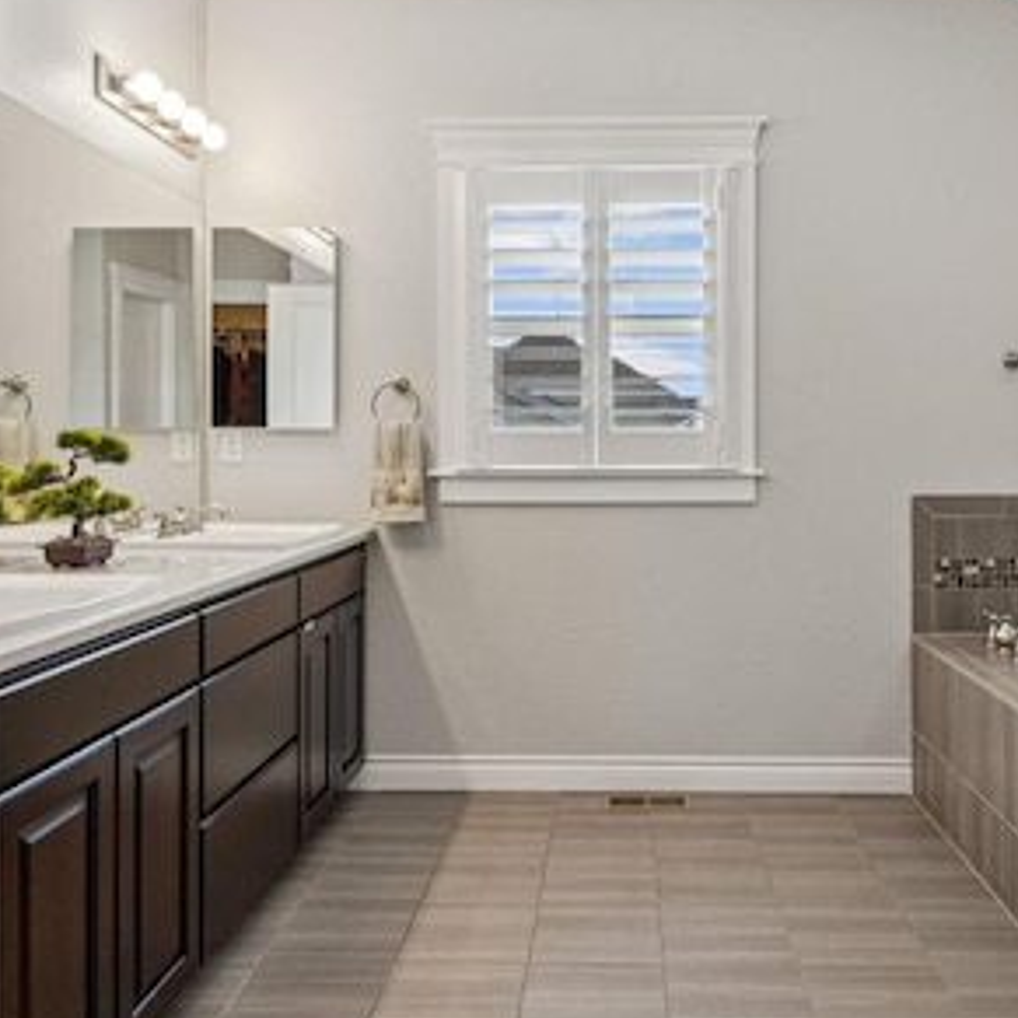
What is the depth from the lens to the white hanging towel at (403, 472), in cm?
403.9
